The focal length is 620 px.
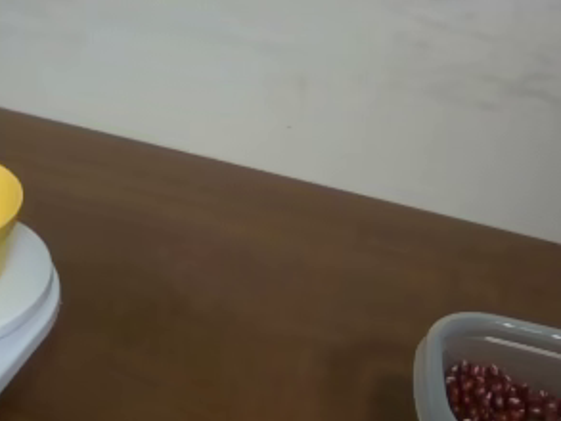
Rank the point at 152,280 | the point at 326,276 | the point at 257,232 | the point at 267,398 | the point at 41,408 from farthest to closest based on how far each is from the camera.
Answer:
1. the point at 257,232
2. the point at 326,276
3. the point at 152,280
4. the point at 267,398
5. the point at 41,408

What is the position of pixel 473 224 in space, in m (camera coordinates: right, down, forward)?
(0.184, 0.014, 0.622)

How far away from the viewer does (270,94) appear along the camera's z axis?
0.607 metres

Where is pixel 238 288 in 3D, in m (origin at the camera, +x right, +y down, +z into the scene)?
(-0.031, 0.056, 0.447)

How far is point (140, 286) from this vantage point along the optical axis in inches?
16.61

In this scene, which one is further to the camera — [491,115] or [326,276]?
[491,115]

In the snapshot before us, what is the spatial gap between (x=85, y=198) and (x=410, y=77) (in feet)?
1.017

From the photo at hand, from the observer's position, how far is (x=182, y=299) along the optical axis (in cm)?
41.9

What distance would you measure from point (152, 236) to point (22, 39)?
0.967 ft

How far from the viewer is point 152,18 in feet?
1.952

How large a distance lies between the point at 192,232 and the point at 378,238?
16.7cm

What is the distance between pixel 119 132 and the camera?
2.132ft

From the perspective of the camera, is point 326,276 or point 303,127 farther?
point 303,127

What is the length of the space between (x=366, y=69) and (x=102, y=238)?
0.286 metres

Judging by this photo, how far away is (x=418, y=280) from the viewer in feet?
1.663

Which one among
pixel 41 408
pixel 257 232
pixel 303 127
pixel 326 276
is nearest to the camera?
pixel 41 408

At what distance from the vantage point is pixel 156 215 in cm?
51.5

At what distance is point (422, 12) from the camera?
0.556m

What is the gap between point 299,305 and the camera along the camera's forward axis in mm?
443

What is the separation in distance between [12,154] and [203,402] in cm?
34.8

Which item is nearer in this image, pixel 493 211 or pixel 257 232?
pixel 257 232

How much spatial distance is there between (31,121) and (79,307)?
32.5 cm

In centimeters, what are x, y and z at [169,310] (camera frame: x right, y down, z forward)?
(-7.4, 6.6, 40.5)
